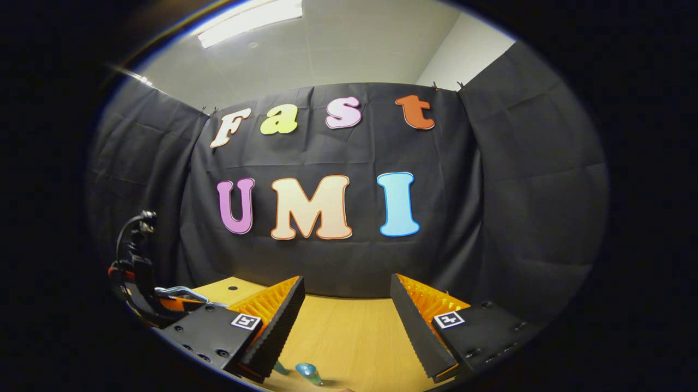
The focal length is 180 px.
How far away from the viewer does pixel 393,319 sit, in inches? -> 19.8 in.
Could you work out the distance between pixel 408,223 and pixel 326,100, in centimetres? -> 87.8 cm.
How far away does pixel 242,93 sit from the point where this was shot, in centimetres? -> 183.5 cm.
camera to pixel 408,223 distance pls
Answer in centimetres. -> 73.1 cm.
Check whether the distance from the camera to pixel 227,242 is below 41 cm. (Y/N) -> N.
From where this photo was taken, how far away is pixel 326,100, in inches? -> 33.9 in.
